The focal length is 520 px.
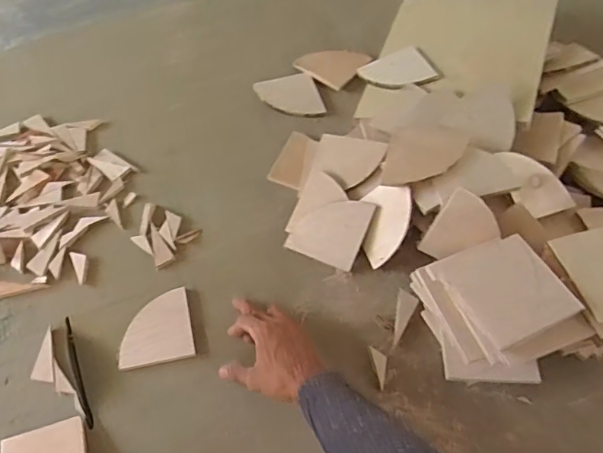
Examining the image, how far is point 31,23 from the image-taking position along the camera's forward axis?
2.09m

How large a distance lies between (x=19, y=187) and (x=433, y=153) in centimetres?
61.3

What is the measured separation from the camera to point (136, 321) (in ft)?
2.18

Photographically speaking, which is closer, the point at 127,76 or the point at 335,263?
the point at 335,263

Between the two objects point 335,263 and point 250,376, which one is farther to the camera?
point 335,263

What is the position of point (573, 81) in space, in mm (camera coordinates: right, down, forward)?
(397, -211, 838)

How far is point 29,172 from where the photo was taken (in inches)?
30.74

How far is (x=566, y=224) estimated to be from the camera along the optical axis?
749mm

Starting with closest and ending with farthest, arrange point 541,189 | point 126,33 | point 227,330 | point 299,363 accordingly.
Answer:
point 299,363, point 227,330, point 541,189, point 126,33

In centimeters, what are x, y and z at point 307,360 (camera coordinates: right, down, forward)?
(0.6, 15.1, 58.1)

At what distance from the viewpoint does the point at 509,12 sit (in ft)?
2.96

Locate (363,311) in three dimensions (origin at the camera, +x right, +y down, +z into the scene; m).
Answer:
(0.080, 0.113, 0.697)

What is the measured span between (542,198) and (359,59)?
0.38 meters

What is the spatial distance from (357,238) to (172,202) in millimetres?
279

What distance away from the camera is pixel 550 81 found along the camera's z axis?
2.788ft

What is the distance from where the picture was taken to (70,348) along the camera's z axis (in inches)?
25.29

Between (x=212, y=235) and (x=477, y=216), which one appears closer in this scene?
(x=477, y=216)

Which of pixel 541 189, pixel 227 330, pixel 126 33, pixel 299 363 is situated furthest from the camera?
pixel 126 33

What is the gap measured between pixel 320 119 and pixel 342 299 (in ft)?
1.05

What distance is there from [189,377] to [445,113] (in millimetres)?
500

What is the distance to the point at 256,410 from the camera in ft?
2.00

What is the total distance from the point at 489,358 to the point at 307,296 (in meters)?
0.24

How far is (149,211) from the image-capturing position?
0.75 m
